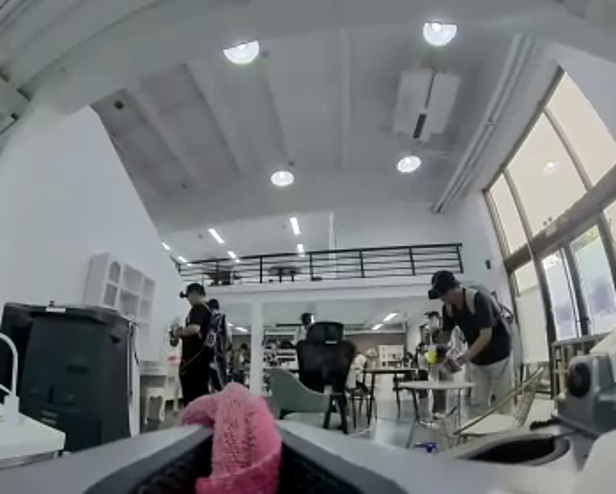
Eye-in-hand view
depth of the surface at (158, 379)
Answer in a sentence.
From the viewpoint of this photo, the surface at (158, 379) is 2.56 m away.

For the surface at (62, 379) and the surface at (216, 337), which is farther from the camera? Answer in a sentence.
Measured from the camera, the farther of the surface at (62, 379) and the surface at (216, 337) is the surface at (216, 337).

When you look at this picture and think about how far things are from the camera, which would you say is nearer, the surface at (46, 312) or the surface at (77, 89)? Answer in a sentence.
Measured from the camera, the closer of the surface at (46, 312) and the surface at (77, 89) is the surface at (46, 312).

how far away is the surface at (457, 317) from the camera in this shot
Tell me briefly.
The surface at (457, 317) is at a depth of 2.02 m.

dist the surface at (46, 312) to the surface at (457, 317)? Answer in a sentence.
The real-world distance between the surface at (46, 312) and the surface at (457, 317) is approximately 2.75 m.

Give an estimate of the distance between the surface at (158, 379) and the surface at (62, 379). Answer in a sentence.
From the surface at (158, 379) to the surface at (62, 379) it is 2.05 m.

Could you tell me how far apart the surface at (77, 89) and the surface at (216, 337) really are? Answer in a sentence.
The distance of the surface at (77, 89) from the surface at (216, 337) is about 2.45 m.

